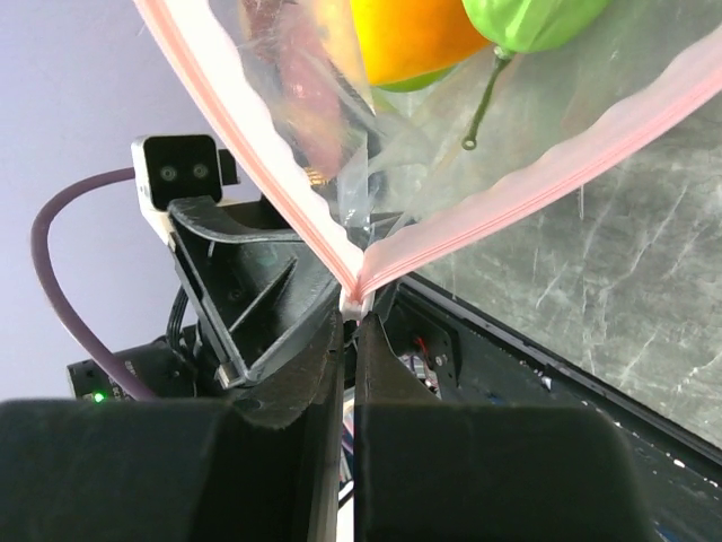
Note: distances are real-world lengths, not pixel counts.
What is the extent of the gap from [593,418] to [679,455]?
0.28 m

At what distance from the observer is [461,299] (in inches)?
16.23

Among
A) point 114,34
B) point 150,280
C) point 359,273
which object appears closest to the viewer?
point 359,273

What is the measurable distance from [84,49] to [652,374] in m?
0.70

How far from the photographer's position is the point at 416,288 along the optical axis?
0.49 m

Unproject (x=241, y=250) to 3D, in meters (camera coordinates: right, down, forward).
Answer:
(-0.058, -0.008, 0.202)

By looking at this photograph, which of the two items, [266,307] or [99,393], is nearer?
[266,307]

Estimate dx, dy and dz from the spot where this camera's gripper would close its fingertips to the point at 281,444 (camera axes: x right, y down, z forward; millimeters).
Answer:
(-4, 0, -104)

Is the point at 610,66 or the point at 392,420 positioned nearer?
the point at 392,420

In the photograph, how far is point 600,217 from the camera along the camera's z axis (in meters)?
0.24

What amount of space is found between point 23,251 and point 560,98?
674mm

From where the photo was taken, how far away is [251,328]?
194mm

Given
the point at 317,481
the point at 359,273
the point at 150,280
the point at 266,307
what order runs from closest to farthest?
the point at 317,481 → the point at 359,273 → the point at 266,307 → the point at 150,280

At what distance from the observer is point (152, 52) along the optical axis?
589 millimetres

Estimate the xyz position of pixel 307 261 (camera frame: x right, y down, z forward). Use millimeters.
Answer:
(-24, -3, 168)

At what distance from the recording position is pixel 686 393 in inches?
9.05

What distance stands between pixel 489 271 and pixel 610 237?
12.4 cm

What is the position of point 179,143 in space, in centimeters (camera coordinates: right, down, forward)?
(-10.6, -7.0, 24.6)

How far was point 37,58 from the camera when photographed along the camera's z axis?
0.54 meters

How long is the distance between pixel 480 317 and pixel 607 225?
6.76 inches

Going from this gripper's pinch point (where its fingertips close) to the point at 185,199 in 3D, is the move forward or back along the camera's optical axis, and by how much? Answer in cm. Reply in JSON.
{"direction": "forward", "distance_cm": 8.2}

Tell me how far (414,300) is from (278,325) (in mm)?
313

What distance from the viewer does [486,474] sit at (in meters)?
0.03

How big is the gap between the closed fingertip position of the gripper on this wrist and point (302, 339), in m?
0.03

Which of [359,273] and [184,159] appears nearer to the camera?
[359,273]

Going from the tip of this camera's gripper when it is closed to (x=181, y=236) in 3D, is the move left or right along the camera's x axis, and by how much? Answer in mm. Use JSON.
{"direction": "left", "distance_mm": 87}

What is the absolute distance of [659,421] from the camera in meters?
0.25
